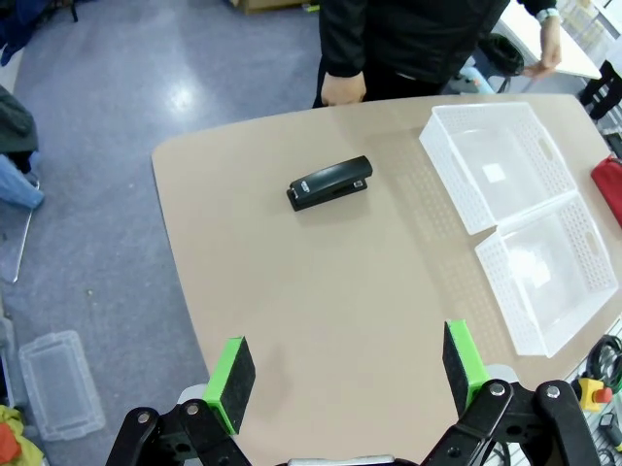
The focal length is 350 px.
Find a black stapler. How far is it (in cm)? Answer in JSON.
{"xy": [340, 180], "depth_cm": 46.2}
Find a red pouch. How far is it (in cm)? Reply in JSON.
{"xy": [607, 172], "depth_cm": 65.9}
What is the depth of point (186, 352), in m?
1.193
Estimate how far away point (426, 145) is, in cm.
57.2
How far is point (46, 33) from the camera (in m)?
1.575
